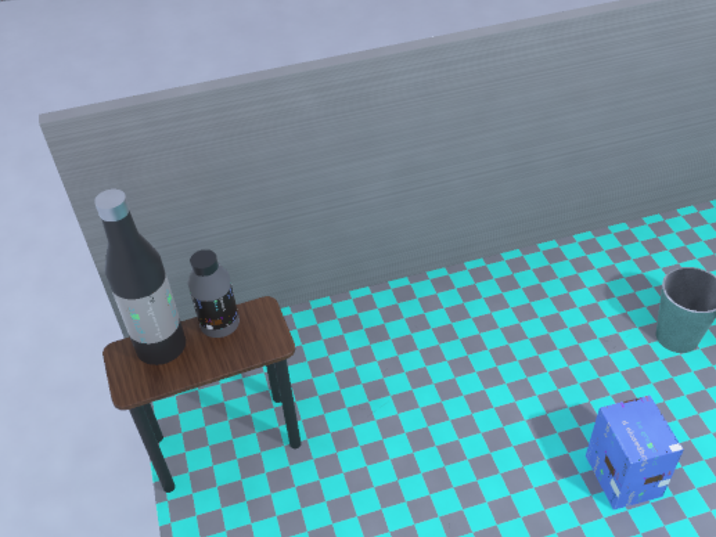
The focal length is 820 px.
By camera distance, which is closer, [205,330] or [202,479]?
[205,330]

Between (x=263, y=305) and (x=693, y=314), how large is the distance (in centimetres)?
58.1

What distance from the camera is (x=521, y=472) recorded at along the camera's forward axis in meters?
1.067

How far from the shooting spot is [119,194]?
0.820 m

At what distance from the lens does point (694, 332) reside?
114.5cm

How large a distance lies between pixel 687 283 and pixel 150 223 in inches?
30.02

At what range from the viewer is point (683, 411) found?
3.673 feet

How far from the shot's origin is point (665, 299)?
113.5 cm

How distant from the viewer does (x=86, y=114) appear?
964 millimetres

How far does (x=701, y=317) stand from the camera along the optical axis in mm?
1114

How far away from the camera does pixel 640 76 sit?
3.846 feet

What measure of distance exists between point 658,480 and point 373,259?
52.0 centimetres

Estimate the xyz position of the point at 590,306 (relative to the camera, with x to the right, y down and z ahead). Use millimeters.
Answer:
(358, 59, 1259)

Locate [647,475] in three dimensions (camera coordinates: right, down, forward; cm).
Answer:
(34.7, 24.8, 97.7)

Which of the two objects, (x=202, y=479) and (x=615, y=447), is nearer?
(x=615, y=447)

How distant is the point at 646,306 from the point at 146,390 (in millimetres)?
758
